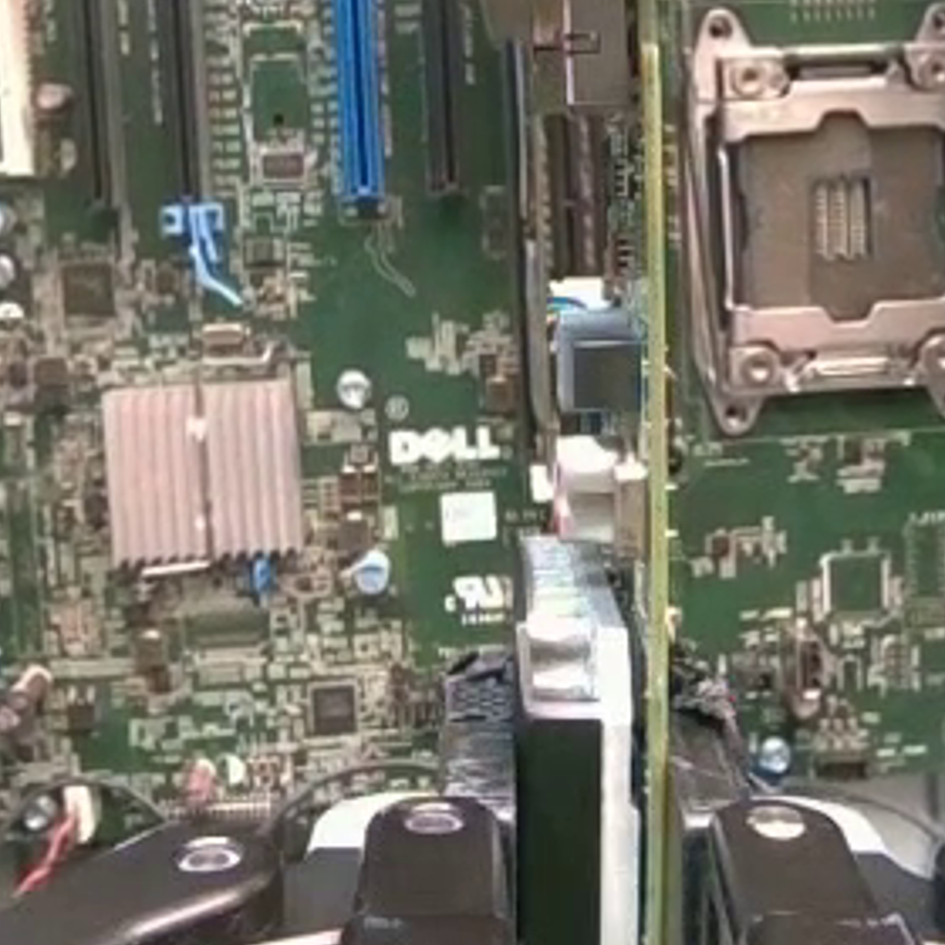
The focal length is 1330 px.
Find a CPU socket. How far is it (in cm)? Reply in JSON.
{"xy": [838, 160], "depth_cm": 32.5}
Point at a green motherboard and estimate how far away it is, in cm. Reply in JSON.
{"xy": [187, 248], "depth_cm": 31.6}
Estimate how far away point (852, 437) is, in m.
0.332
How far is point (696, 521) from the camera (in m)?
0.331
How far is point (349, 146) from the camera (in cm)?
31.0
